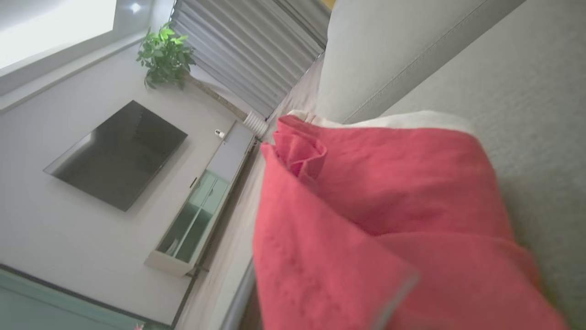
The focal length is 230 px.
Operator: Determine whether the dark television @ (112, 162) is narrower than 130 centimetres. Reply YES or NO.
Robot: YES
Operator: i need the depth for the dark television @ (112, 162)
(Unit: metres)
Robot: 2.173 metres
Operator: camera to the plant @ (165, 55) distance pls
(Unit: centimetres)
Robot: 286.8 centimetres
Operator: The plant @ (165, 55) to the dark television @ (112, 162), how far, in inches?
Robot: 63.2 inches
